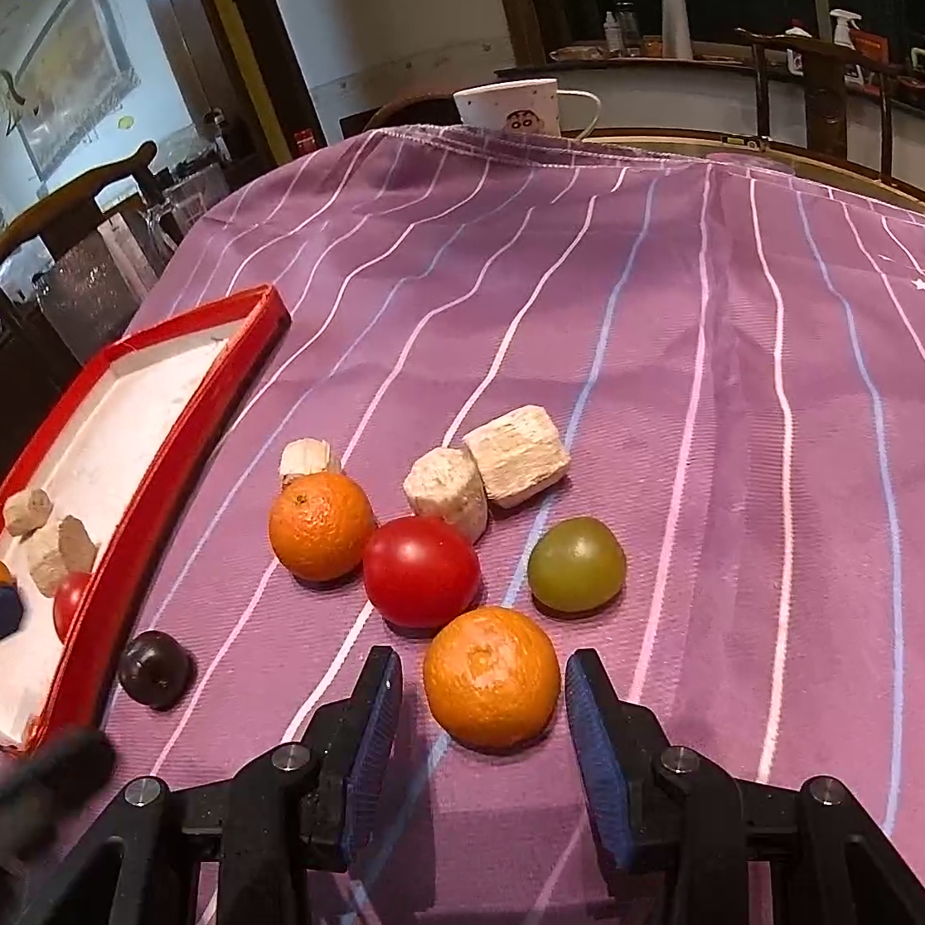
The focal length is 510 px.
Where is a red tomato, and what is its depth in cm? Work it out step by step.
Position in the image: (419, 571)
Edges: (372, 603), (465, 539)
Apparent size = √((465 − 372)² + (603 − 539)²) = 113 px
True size ≈ 3.2 cm
Depth = focal length × true size ÷ apparent size = 510 × 3.2 ÷ 113 = 14.4 cm
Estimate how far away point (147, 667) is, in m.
0.14
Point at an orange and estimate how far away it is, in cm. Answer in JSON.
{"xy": [492, 676], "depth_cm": 11.0}
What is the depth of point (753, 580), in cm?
13.1
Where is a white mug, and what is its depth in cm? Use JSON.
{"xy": [517, 108], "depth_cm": 34.5}
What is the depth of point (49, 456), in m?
0.28
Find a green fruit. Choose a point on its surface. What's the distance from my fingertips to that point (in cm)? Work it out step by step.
Where the fingertips would meet: pixel (484, 669), depth ≈ 12.9 cm
Green fruit: pixel (577, 564), depth ≈ 13.1 cm
Ahead = object depth − fingertip depth = 13.1 − 12.9 = 0.2 cm
Right of the fingertips ≈ 2.4 cm
Down from the fingertips ≈ -2.7 cm
Straight-line distance = √(ahead² + right² + down²) = √(0.2² + 2.4² + (-2.7)²) = 3.6 cm
